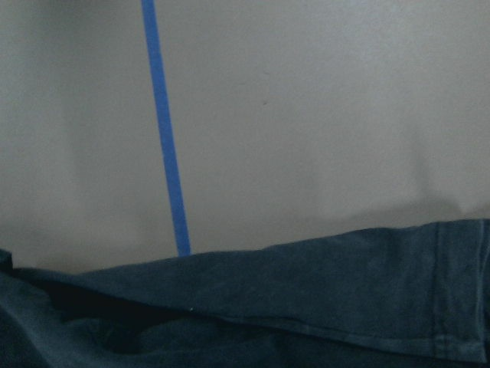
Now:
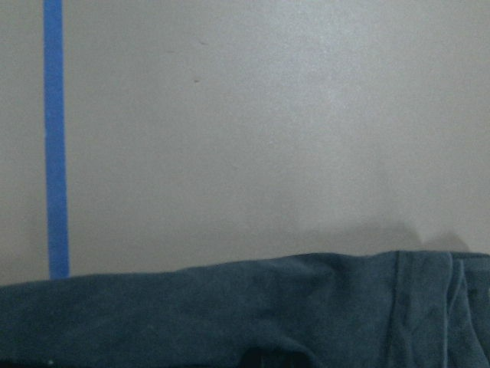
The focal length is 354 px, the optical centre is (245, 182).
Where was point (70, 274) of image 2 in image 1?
[192, 252]
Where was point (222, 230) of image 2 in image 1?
[295, 215]
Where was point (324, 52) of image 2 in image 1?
[365, 65]
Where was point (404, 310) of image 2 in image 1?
[444, 266]
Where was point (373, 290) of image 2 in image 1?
[418, 252]
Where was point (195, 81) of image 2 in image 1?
[264, 103]
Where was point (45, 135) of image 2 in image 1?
[163, 156]
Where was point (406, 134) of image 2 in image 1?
[442, 124]
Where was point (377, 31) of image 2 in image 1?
[410, 41]
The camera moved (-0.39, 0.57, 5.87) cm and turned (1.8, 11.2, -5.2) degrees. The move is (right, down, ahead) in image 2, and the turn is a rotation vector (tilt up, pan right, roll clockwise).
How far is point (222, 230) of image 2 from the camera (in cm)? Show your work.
Same point in image 1: (295, 215)
Lens distortion: small
With the camera's turn undone = (295, 215) rotated by (-1.8, -11.2, 5.2) degrees = (222, 227)
Parallax in y = 227 - 230 = -3 px, too small to triangulate
Depth by eye ≈ 18.1 cm
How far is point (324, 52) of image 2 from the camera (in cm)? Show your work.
Same point in image 1: (365, 65)
Lens distortion: small
With the camera's turn undone = (365, 65) rotated by (-1.8, -11.2, 5.2) degrees = (300, 90)
Parallax in y = 90 - 52 = 38 px
Pixels from centre = 90 - 182 = -92 px
Depth = (focal length × move down - pixels from centre × move ahead) / parallax = (354 × 0.57 - (-92) × 5.87) / 38 = (201.78 - (-540.04)) / 38 = 741.82 / 38 = 19.5 cm
